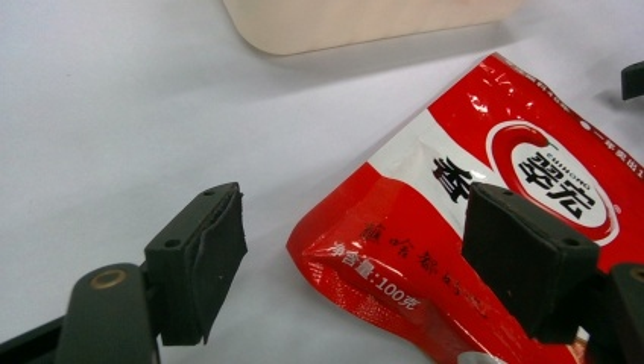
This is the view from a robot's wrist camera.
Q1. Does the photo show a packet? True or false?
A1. True.

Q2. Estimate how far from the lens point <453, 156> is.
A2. Approx. 179 millimetres.

